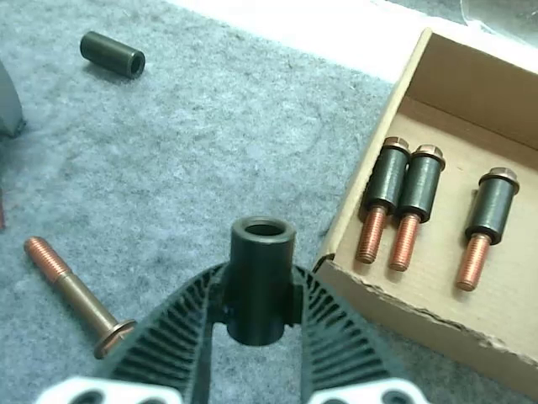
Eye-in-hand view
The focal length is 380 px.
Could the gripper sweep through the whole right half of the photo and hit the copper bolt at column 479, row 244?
Yes

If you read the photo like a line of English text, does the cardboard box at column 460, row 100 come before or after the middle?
After

